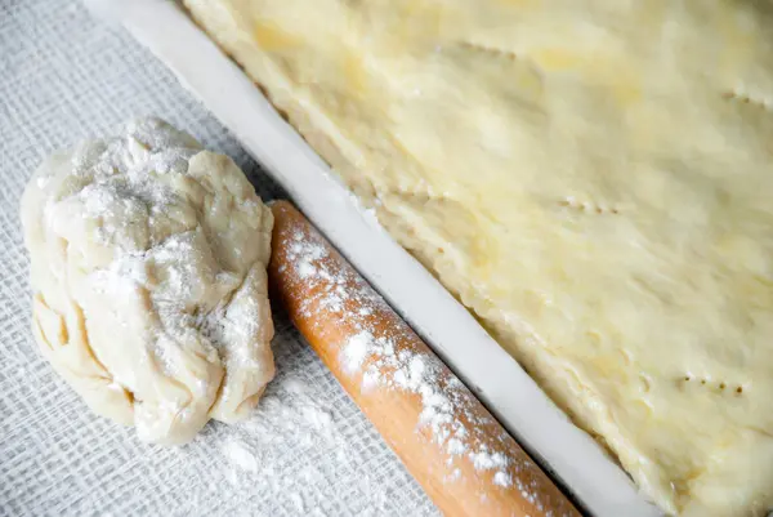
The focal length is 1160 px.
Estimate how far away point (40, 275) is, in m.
0.466
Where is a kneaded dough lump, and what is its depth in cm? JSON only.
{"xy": [151, 279], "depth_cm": 44.7}
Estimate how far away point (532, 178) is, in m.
0.435
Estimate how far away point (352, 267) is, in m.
0.492
